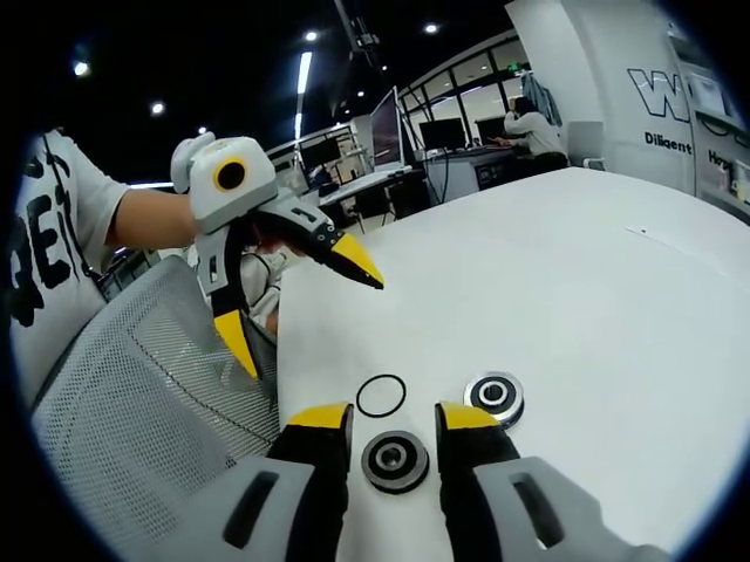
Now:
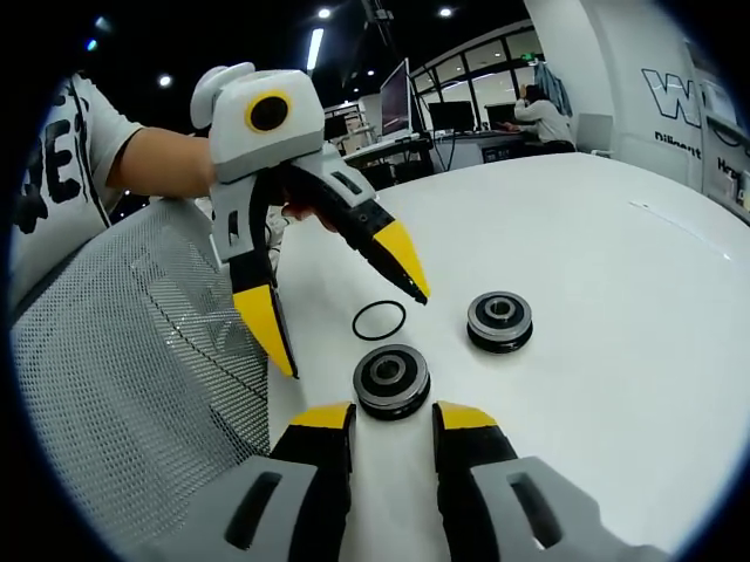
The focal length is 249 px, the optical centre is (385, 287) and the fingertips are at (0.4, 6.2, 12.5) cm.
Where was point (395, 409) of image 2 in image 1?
[400, 488]
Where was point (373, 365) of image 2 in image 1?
[378, 452]
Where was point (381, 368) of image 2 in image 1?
[385, 455]
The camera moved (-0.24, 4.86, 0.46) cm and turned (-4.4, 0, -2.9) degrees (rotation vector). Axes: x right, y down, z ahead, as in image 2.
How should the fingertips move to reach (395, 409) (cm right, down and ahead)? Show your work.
Match in image 1: (400, 488)
Lens distortion: too large to triangulate
Depth by eye ≈ 11.6 cm
Right of the camera ≈ 0.5 cm
Down from the camera ≈ 6.2 cm
Offset = (right, down, depth) − fingertips = (0.5, 6.2, 11.6) − (0.4, 6.2, 12.5) = (0.1, 0.0, -0.9) cm
Between the fingers? yes
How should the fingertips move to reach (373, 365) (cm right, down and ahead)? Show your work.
Match in image 1: (378, 452)
Lens distortion: too large to triangulate
Depth by eye ≈ 13.5 cm
Right of the camera ≈ -0.7 cm
Down from the camera ≈ 4.4 cm
Offset = (right, down, depth) − fingertips = (-0.7, 4.4, 13.5) − (0.4, 6.2, 12.5) = (-1.1, -1.8, 1.0) cm
Between the fingers? maybe
